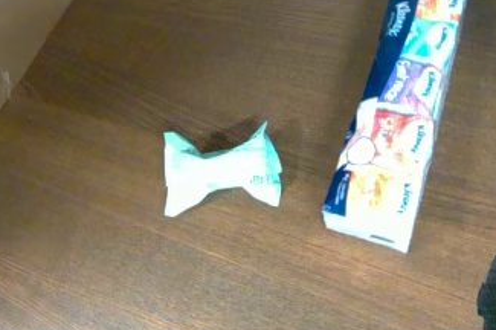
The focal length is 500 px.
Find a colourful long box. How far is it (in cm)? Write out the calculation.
Pixel: (371, 205)
Edge pixels: (364, 97), (439, 119)
Size in pixels = sqrt((439 - 364)**2 + (119 - 97)**2) = 78 px
True size ~ 6.7 cm
Distance from the camera = focal length * true size / size in pixels = 500 * 6.7 / 78 = 42.9 cm
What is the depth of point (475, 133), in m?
0.47
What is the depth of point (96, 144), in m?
0.58
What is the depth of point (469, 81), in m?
0.50
